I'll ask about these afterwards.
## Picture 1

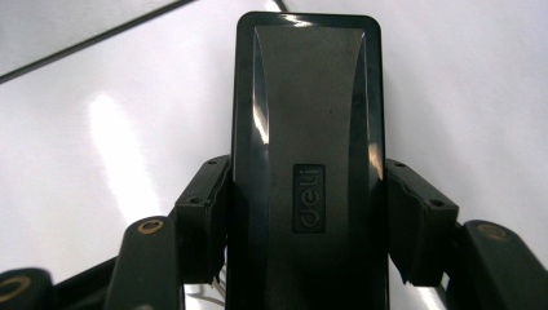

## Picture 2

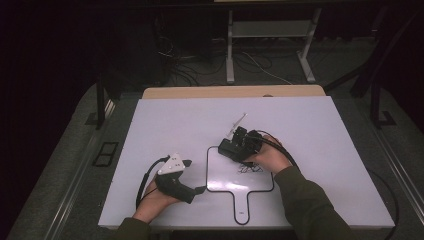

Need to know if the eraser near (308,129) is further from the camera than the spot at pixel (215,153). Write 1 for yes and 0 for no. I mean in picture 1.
0

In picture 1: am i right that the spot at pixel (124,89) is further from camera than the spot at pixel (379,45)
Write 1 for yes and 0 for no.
1

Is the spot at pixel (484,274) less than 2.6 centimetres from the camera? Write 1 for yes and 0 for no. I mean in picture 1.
0

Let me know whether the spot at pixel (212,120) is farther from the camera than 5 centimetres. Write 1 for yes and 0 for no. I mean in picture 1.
1

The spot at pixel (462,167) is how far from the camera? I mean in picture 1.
12 centimetres

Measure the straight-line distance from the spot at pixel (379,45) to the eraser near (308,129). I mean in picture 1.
3 centimetres

